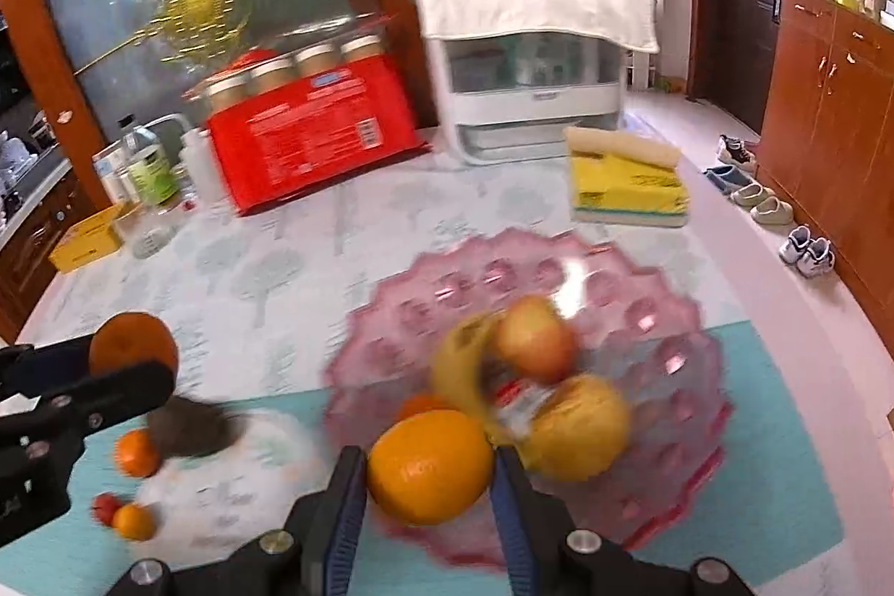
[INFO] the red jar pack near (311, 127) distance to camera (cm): 54.4
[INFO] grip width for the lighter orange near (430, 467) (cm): 3.3
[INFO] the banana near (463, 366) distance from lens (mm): 323
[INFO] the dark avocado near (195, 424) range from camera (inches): 12.9
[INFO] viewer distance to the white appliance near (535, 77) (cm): 46.7
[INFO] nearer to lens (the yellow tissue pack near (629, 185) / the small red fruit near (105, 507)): small red fruit
